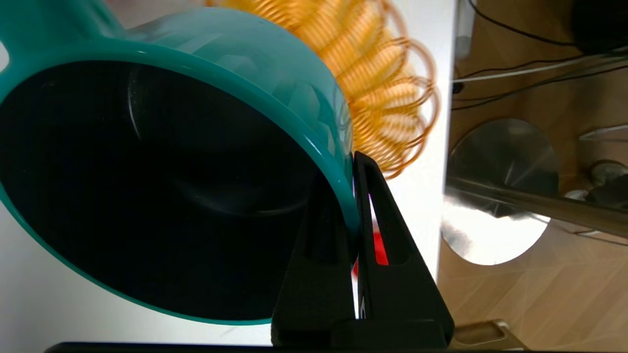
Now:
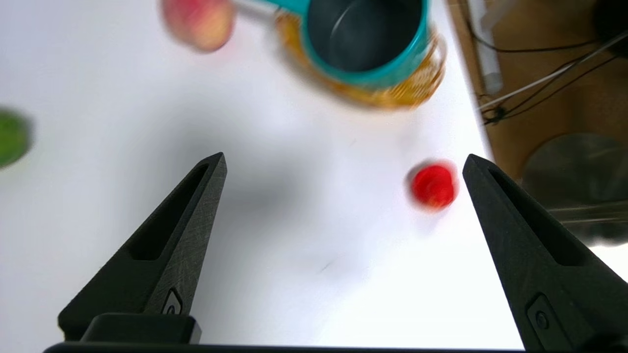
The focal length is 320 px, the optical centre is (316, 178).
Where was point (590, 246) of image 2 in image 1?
[486, 222]
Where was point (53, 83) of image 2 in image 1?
out of view
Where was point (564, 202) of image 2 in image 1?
[480, 182]
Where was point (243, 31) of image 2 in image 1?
out of view
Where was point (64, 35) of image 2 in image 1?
out of view
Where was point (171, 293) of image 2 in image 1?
on the gripper
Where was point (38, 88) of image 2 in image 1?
out of view
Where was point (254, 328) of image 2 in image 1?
out of view
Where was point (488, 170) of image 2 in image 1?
on the gripper
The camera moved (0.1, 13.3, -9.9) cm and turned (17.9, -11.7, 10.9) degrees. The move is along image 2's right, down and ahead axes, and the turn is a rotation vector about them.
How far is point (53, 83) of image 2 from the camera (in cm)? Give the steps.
Same point in image 1: out of view, so can't triangulate
Depth ~ 34.2 cm
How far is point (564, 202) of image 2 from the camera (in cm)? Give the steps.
Same point in image 1: (480, 182)
Lens distortion: small
Without the rotation = (480, 182) rotated by (-17.9, 11.7, -10.9) degrees = (591, 248)
Shift in y = 248 - 202 = 46 px
Pixels from centre = 248 - 178 = 70 px
Depth = (focal length * move down - pixels from centre * move ahead) / shift = (320 * 13.3 - 70 * (-9.9)) / 46 = (4256 - (-693)) / 46 = 4949 / 46 = 107.6 cm
